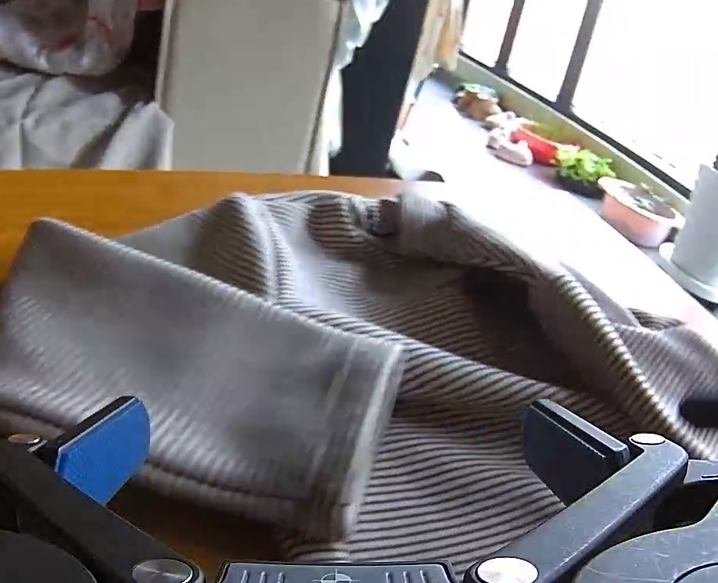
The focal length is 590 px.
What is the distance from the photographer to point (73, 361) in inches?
7.57

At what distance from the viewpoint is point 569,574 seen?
0.213 ft

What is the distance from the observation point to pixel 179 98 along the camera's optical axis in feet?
2.360

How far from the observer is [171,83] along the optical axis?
70.4 cm

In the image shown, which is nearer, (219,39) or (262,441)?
(262,441)

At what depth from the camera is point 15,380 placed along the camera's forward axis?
177 mm

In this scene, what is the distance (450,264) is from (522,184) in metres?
2.050

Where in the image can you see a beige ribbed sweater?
(411, 341)

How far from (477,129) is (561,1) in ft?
3.071

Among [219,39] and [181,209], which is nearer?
[181,209]

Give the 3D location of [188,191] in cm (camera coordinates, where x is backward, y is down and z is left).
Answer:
(-38.5, -6.8, 11.6)

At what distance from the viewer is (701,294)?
1.669 meters

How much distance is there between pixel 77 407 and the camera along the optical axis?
0.178m

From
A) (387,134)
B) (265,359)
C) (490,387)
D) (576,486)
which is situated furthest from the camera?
(387,134)

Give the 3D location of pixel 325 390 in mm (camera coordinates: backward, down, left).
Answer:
(-200, 34, 11)

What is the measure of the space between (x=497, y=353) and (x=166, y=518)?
161 millimetres

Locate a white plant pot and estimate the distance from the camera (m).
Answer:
(716,231), 1.595 m

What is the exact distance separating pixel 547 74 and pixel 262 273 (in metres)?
3.178

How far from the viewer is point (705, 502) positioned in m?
0.084
